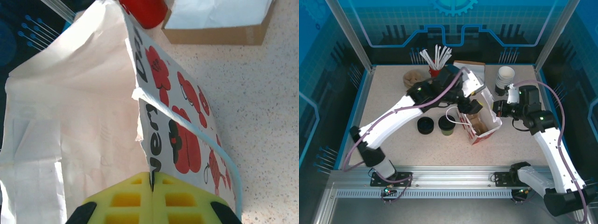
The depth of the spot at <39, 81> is 17.6 cm.
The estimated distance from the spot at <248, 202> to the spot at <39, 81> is 33.1 cm.
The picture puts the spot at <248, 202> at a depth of 28.5 cm.
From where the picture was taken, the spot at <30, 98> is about 18.1 cm away.
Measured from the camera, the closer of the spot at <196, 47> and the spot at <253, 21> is the spot at <253, 21>.
